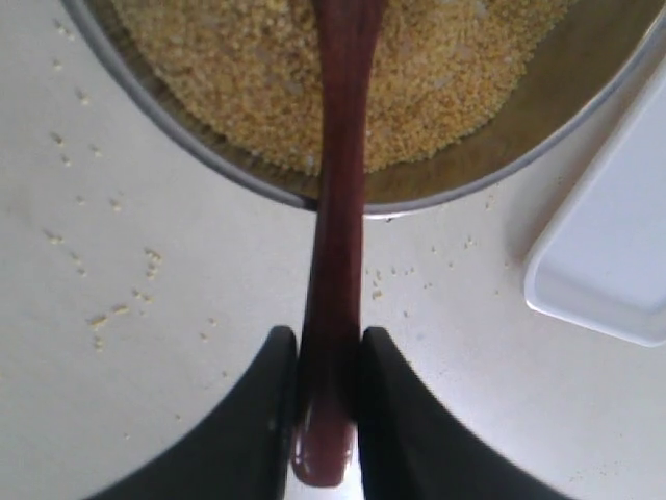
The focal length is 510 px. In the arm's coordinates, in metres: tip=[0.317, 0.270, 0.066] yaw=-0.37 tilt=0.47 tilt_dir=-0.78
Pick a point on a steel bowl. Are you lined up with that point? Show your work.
Steel bowl: at (595, 47)
Spot straight below the gripper: (242, 224)
Offset right in the image ≈ 0.072 m
Offset up in the image ≈ 0.064 m
Image right, in the arm's axes = (cos(yaw), sin(yaw)) = (cos(-0.37), sin(-0.37)) = (0.932, -0.362)
Image up, in the arm's axes = (-sin(yaw), cos(yaw)) = (0.362, 0.932)
Move = offset right * image right + offset up * image up = 0.072 * (0.932, -0.362) + 0.064 * (0.362, 0.932) = (0.090, 0.034) m
Goal = tip + move = (0.317, 0.270) + (0.090, 0.034) = (0.407, 0.304) m
Distance to move = sqrt(0.090^2 + 0.034^2) = 0.096 m
Lined up (within 0.02 m)? 0.096 >= 0.02, so no
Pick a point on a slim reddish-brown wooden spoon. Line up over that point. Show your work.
Slim reddish-brown wooden spoon: at (348, 23)
Spot straight below the gripper: (242, 224)
Offset right in the image ≈ 0.010 m
Offset up in the image ≈ 0.071 m
Image right, in the arm's axes = (cos(yaw), sin(yaw)) = (cos(-0.37), sin(-0.37)) = (0.932, -0.362)
Image up, in the arm's axes = (-sin(yaw), cos(yaw)) = (0.362, 0.932)
Move = offset right * image right + offset up * image up = 0.010 * (0.932, -0.362) + 0.071 * (0.362, 0.932) = (0.035, 0.063) m
Goal = tip + move = (0.317, 0.270) + (0.035, 0.063) = (0.352, 0.333) m
Distance to move = sqrt(0.035^2 + 0.063^2) = 0.072 m
Already lined up (within 0.02 m)? 0.072 >= 0.02, so no
